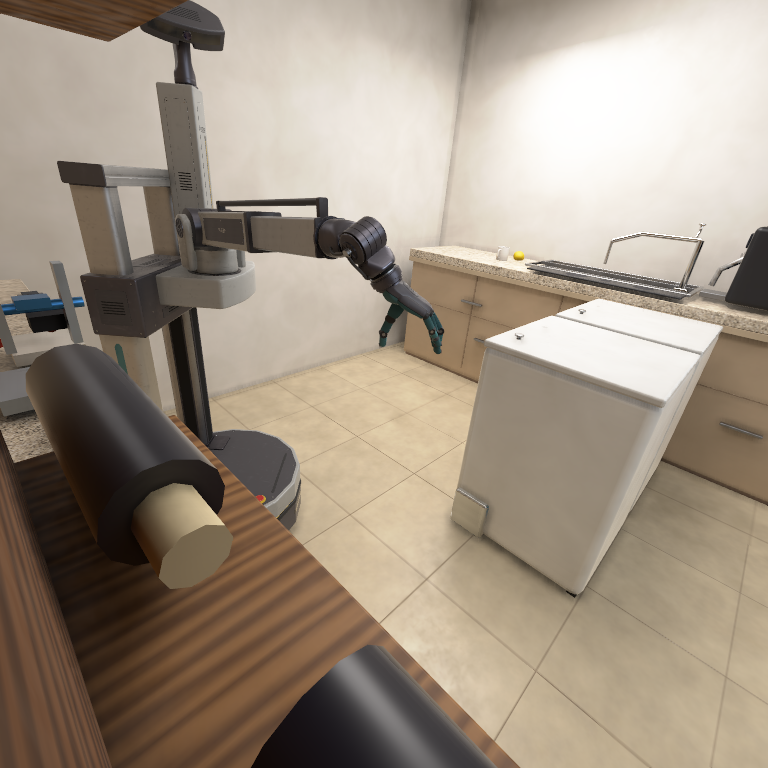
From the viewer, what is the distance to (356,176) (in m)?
2.855

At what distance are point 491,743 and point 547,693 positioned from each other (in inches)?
51.56

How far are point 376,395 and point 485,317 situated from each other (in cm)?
100.3

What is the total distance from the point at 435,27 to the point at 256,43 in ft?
4.956

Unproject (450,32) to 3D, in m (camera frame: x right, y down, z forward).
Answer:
(0.498, -2.631, 2.991)

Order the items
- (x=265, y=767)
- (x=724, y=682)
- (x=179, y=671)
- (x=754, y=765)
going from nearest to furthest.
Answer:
(x=265, y=767)
(x=179, y=671)
(x=754, y=765)
(x=724, y=682)

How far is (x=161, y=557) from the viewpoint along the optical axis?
9.14 inches

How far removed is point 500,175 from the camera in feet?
10.571

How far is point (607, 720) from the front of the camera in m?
1.171

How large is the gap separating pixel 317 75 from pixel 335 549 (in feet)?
8.689

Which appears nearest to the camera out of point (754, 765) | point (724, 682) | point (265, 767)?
point (265, 767)

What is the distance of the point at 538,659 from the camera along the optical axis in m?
1.311

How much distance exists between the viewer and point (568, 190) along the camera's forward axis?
2.908m

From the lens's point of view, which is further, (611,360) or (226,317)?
(226,317)

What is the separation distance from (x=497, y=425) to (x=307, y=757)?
1.487 metres

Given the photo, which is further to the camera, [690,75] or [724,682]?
[690,75]

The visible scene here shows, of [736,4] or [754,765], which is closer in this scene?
[754,765]

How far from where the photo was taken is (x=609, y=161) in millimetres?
2689

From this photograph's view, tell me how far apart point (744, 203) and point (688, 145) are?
474 mm

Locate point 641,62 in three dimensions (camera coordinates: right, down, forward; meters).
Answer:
(1.575, -1.966, 2.444)

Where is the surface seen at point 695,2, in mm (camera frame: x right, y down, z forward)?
(1731, -2119, 2220)

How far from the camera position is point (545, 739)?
1.118 meters

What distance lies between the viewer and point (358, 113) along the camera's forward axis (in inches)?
105.71
